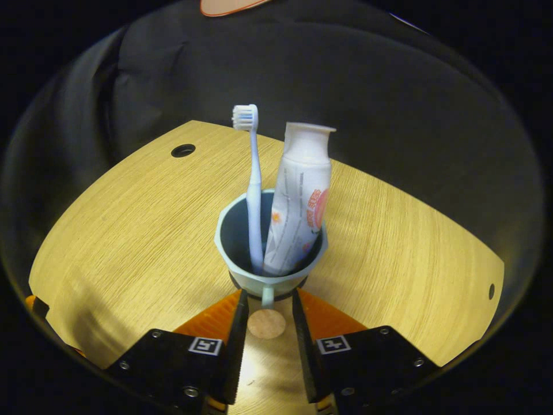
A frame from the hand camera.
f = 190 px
how far away is pixel <350, 116> from the camera in this shot
1) 0.436 m 2) 0.665 m 3) 0.188 m 4) 0.286 m
4
Which is at less depth: pixel <300, 112> or pixel <365, 303>?
1) pixel <300, 112> 2) pixel <365, 303>
2
Pixel <392, 300> is how far from the camera?
1) 0.192 m 2) 0.093 m
1
Please tell me the depth of pixel <362, 252> as seen from the camera.
1) 0.144 m 2) 0.247 m
2
Is pixel <205, 146> nearer to the camera than pixel <339, 153>, or the other way round?
1) pixel <339, 153> 2) pixel <205, 146>
1
Let me check the distance from pixel <300, 112> to pixel <339, 153>.
1) 0.058 m 2) 0.126 m
2
